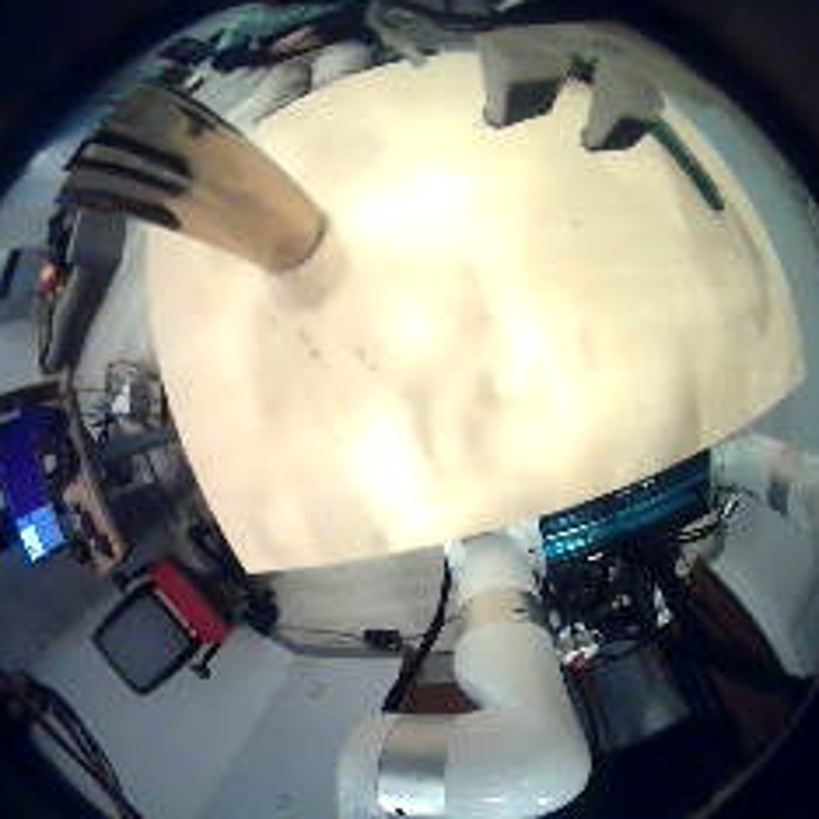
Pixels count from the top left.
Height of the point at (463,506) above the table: 0.0 centimetres
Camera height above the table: 28.4 centimetres
